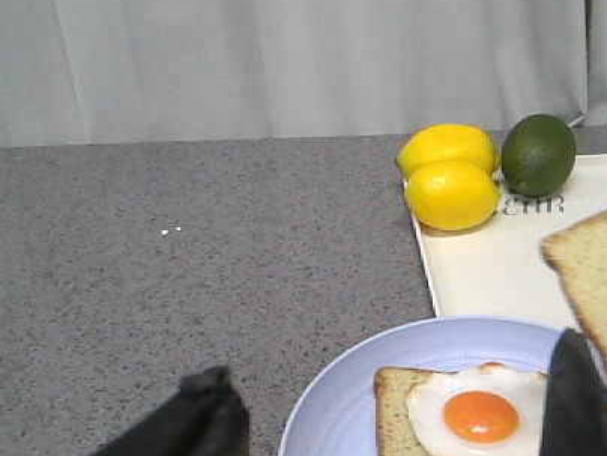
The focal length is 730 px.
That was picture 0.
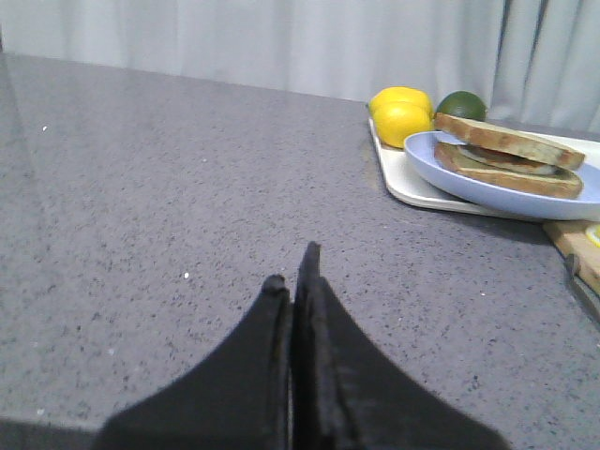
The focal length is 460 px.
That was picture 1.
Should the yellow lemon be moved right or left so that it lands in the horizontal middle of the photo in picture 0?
left

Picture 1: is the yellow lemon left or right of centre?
right

